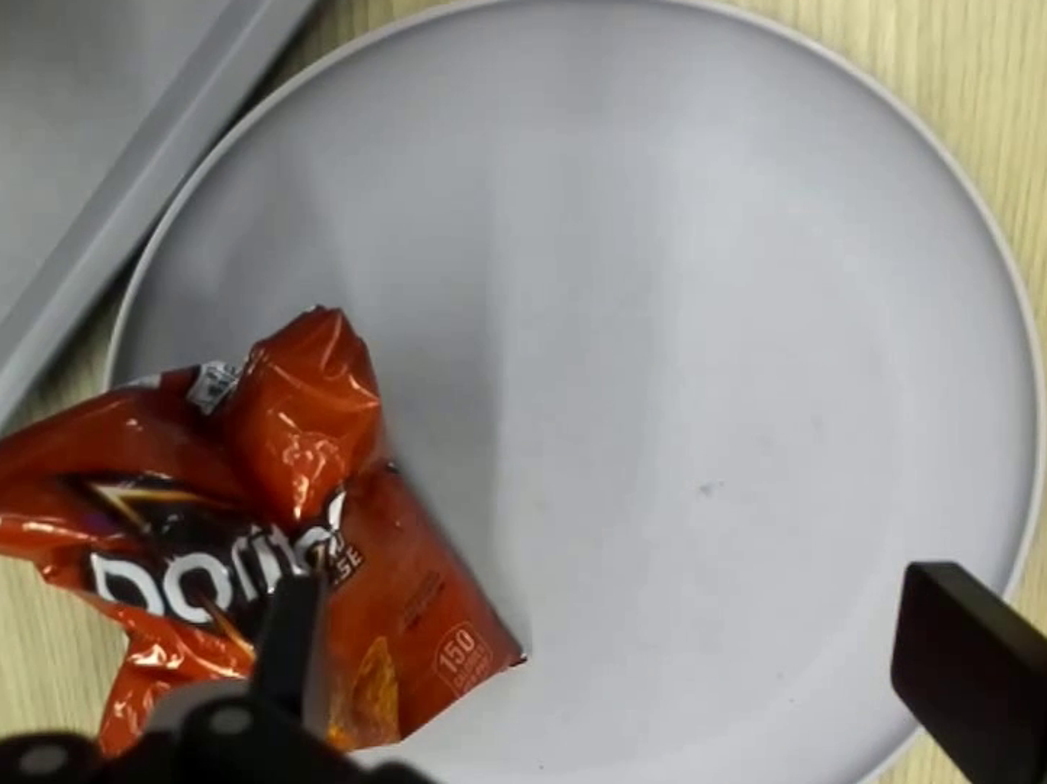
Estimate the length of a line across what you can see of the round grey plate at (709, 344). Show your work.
Physical size ≈ 26.2 cm
Opposite edges: (362, 38), (885, 767)
Size in pixels = √((885 - 362)² + (767 - 38)²) = 897 px
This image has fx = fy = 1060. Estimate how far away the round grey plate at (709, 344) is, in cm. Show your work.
Distance = focal length × physical size / size in pixels = 1060 × 26.2 / 897 = 31.0 cm
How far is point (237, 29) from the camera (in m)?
0.271
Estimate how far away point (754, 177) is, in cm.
28.5
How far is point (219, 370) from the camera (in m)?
0.269
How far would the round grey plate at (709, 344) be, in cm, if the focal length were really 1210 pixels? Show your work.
Distance = focal length × physical size / size in pixels = 1210 × 26.2 / 897 = 35.3 cm
